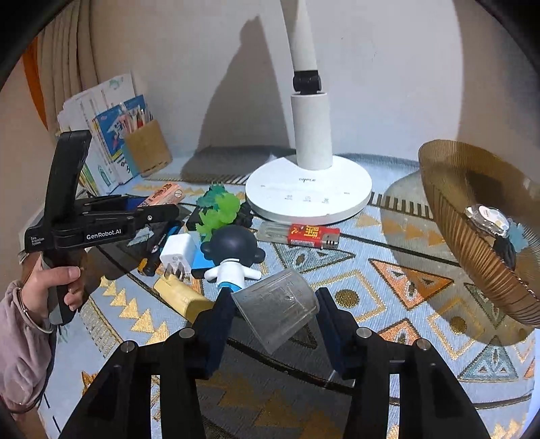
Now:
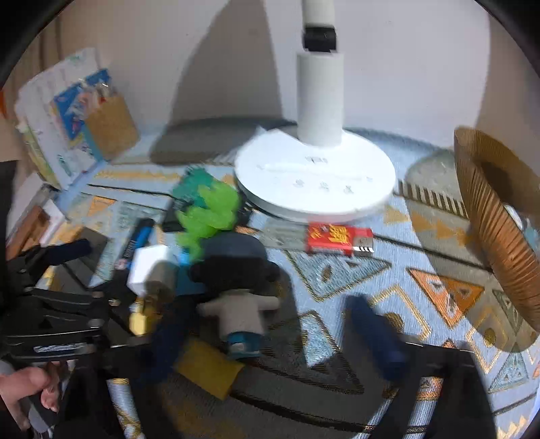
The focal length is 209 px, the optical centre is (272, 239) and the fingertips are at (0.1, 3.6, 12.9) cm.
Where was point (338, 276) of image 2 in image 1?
[309, 261]
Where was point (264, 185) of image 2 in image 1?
[263, 198]
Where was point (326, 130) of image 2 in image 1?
[318, 156]
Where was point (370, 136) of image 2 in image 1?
[361, 160]
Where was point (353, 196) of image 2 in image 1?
[327, 205]
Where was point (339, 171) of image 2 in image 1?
[323, 188]
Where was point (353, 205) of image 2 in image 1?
[326, 211]
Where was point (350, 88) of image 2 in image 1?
[342, 118]
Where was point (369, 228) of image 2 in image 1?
[337, 228]
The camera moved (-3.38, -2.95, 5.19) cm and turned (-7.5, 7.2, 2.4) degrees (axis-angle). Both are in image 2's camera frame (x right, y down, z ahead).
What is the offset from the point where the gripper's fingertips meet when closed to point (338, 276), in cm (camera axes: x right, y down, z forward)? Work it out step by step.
Same point in image 1: (309, 261)
Lens distortion: small
Corrected for the turn = (309, 261) rotated by (7.5, -7.2, -2.4) degrees = (283, 232)
Shift in x = 283 - 338 = -55 px
Pixels from centre = 283 - 272 = 11 px
Depth = (focal length * move right - pixels from centre * move ahead) / shift = (209 * (-3.38) - 11 * 5.19) / (-55) = (-706.42 - 57.09) / (-55) = -763.51 / (-55) = 13.9 cm
Right of the camera: about 4.6 cm
Down from the camera: about 2.6 cm
Offset = (right, down, depth) - fingertips = (4.6, 2.6, 13.9) - (0.1, 3.6, 12.9) = (4.5, -1.0, 1.0) cm
Is that point where the fingertips would close? maybe
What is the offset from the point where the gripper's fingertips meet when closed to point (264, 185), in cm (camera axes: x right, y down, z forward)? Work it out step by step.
Same point in image 1: (263, 198)
Lens distortion: small
Corrected for the turn = (263, 198) rotated by (7.5, -7.2, -2.4) degrees = (233, 169)
Shift in x = 233 - 264 = -31 px
Pixels from centre = 233 - 272 = -39 px
Depth = (focal length * move right - pixels from centre * move ahead) / shift = (209 * (-3.38) - (-39) * 5.19) / (-31) = (-706.42 - (-202.41)) / (-31) = -504.01 / (-31) = 16.3 cm
Right of the camera = (x - centre x) * depth / focal length = (264 - 272) * 16.3 / 209 = -0.6 cm
Down from the camera = (y - centre y) * depth / focal length = (185 - 239) * 16.3 / 209 = -4.2 cm
Offset = (right, down, depth) - fingertips = (-0.6, -4.2, 16.3) - (0.1, 3.6, 12.9) = (-0.7, -7.8, 3.4) cm
Is that point where the fingertips would close? no
